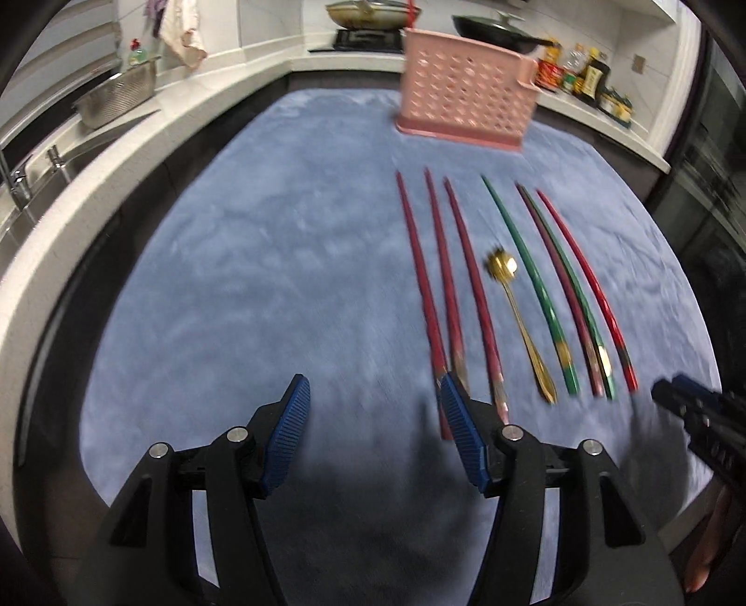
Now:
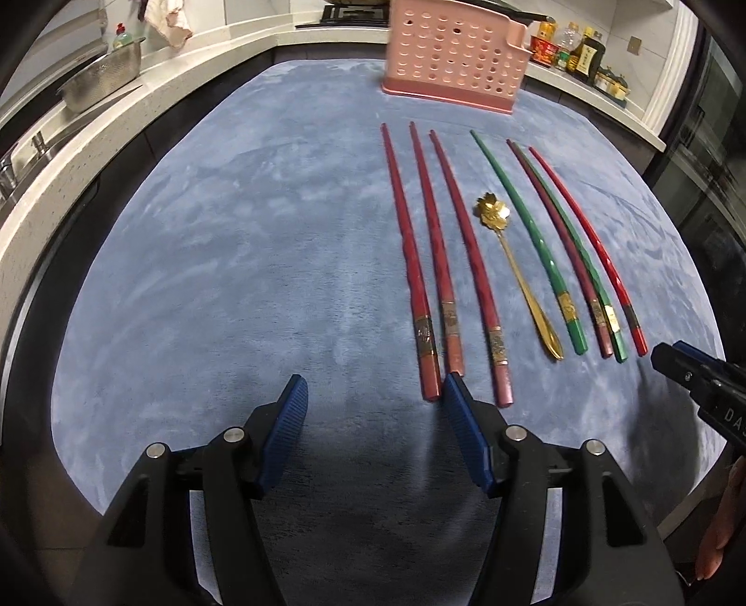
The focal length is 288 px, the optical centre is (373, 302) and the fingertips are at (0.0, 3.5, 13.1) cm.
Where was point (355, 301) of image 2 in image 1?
[379, 355]
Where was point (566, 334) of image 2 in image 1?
[561, 378]
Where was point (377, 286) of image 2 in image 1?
[398, 341]
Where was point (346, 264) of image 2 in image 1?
[370, 319]
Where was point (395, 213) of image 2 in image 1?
[413, 269]
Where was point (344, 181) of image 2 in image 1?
[366, 234]
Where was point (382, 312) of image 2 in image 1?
[402, 366]
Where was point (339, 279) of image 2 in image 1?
[365, 334]
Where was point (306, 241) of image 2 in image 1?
[333, 296]
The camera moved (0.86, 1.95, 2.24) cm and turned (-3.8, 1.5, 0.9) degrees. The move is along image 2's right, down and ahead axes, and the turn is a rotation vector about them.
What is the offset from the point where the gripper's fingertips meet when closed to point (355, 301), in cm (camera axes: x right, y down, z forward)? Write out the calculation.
Match in image 1: (379, 355)
Lens distortion: small
Without the rotation = (379, 355) rotated by (3.8, -1.5, -0.9) degrees = (372, 335)
Shift in y = 335 − 301 = 34 px
Pixels from centre = 335 − 302 = 33 px
Depth = (focal length × move down − pixels from centre × move ahead) / shift = (288 × 1.95 − 33 × 2.24) / 34 = (561.6 − 73.92) / 34 = 487.68 / 34 = 14.3 cm
Right of the camera = (x − centre x) × depth / focal length = (355 − 373) × 14.3 / 288 = -0.9 cm
Down from the camera = (y − centre y) × depth / focal length = (301 − 302) × 14.3 / 288 = 0.0 cm
From the fingertips = (right, down, depth) − fingertips = (-0.9, 0.0, 14.3) − (0.0, 3.5, 13.1) = (-0.9, -3.5, 1.2) cm
If I closed now, would that point be between the fingertips? no
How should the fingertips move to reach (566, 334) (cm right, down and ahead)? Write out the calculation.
Match in image 1: (561, 378)
Lens distortion: too large to triangulate
Depth ≈ 14.1 cm
Right of the camera ≈ 11.4 cm
Down from the camera ≈ 1.9 cm
From the fingertips = (right, down, depth) − fingertips = (11.4, 1.9, 14.1) − (0.0, 3.5, 13.1) = (11.4, -1.6, 1.0) cm
If I closed now, would that point be between the fingertips? no
